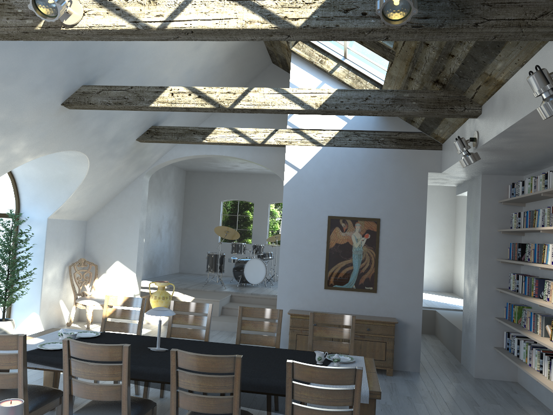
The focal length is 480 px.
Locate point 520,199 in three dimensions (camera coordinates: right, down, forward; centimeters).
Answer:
(302, -10, 592)

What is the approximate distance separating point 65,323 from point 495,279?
22.7 feet

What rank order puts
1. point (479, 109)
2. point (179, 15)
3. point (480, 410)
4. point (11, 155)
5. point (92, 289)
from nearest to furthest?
point (179, 15), point (479, 109), point (480, 410), point (11, 155), point (92, 289)

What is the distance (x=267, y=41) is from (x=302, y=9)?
4562 millimetres

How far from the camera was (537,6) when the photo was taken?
2868 mm

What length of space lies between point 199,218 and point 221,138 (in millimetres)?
6888

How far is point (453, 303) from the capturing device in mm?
10276

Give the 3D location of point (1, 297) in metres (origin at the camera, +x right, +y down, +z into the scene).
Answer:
(-3.89, 1.27, 6.78)

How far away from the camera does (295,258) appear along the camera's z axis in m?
6.92

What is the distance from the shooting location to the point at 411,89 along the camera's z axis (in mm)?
5545

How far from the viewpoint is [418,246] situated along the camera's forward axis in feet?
21.9

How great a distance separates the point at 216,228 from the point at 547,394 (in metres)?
7.36

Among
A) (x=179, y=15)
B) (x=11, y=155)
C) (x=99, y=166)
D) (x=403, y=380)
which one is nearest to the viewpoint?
(x=179, y=15)

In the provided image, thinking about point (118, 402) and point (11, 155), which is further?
point (11, 155)

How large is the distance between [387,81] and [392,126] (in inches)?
45.1

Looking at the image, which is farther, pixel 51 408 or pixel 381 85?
pixel 381 85

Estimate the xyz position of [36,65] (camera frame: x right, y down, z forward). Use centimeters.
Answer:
(-235, -139, 469)

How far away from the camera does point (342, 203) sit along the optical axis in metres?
6.88

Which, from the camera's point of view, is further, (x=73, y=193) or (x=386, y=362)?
(x=73, y=193)

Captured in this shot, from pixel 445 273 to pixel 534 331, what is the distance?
752 cm

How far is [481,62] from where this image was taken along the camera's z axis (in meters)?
4.01

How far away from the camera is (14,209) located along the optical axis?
762 cm

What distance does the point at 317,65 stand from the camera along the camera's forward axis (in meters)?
6.95
